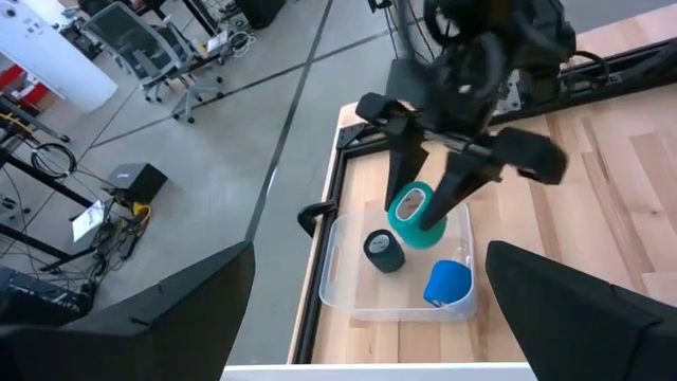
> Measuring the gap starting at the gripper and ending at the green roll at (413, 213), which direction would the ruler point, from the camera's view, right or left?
Right
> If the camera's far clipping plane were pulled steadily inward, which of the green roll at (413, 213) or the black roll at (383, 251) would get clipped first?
The black roll
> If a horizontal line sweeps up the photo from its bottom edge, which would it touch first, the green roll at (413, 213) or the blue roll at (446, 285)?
The blue roll
